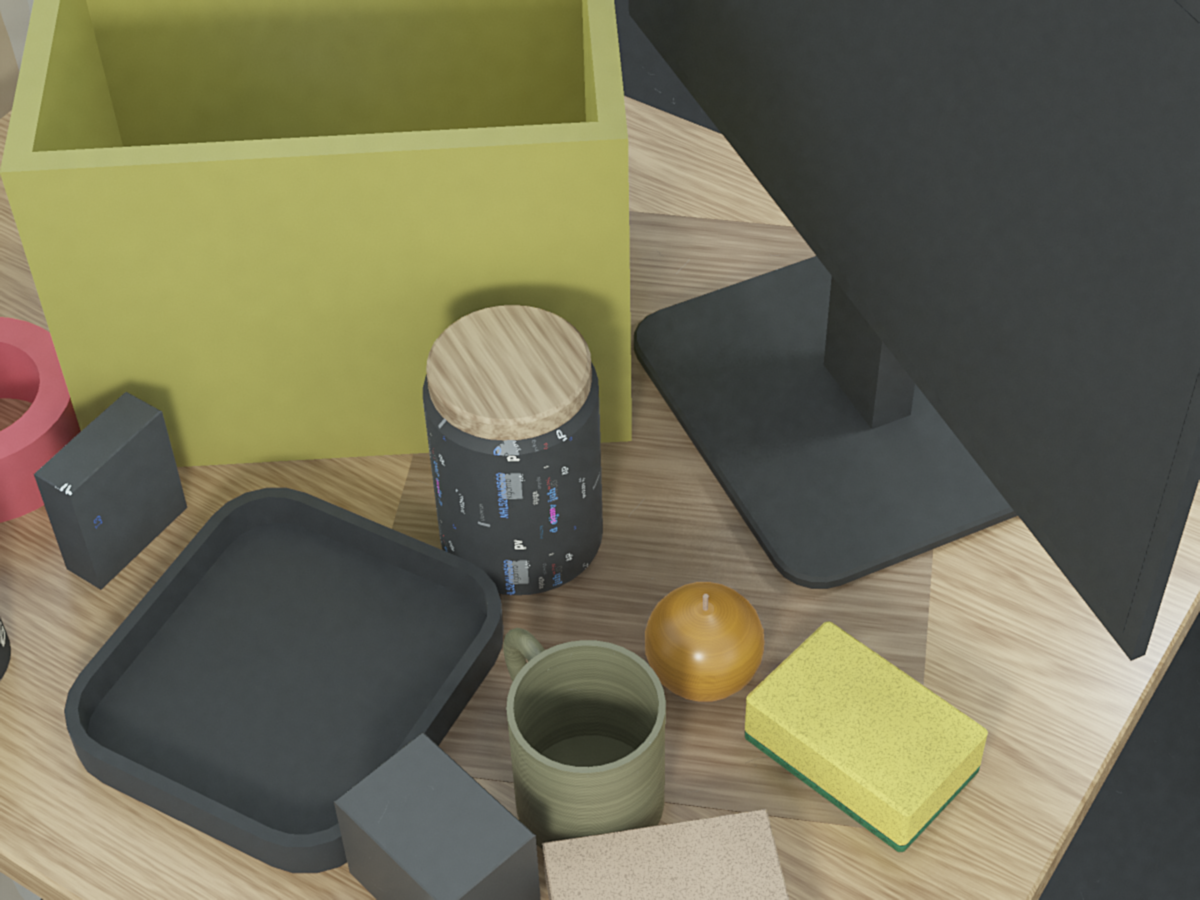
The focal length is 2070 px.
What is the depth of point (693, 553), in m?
1.11
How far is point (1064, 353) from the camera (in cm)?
89.7
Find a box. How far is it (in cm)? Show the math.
Position in the image: (112, 490)
Endpoints: (57, 540), (169, 440)
Span in the image = √((169 - 57)² + (540 - 440)²) = 150 px
Physical span ≈ 7.7 cm
Distance = focal length × physical span / span in the image = 2070 × 7.7 / 150 = 106.3 cm
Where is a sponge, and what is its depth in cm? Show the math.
Position in the image: (864, 735)
Endpoints: (777, 668), (953, 799)
Span in the image = √((953 - 777)² + (799 - 668)²) = 219 px
Physical span ≈ 10.5 cm
Distance = focal length × physical span / span in the image = 2070 × 10.5 / 219 = 99.2 cm
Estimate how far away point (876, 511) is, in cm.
110.9
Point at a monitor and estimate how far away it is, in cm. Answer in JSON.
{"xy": [958, 266], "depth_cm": 96.2}
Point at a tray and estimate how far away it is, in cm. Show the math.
Position in the image: (282, 672)
Endpoints: (174, 817), (398, 532)
Span in the image = √((398 - 174)² + (817 - 532)²) = 362 px
Physical span ≈ 18.9 cm
Distance = focal length × physical span / span in the image = 2070 × 18.9 / 362 = 108.1 cm
